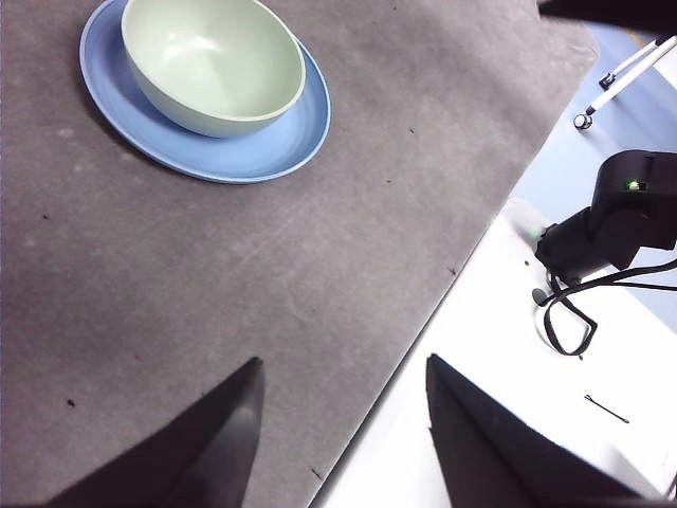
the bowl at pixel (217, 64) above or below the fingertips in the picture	Above.
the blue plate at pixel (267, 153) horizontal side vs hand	Left.
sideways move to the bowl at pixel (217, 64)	Left: 11.6 cm.
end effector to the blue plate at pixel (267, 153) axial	31.1 cm.
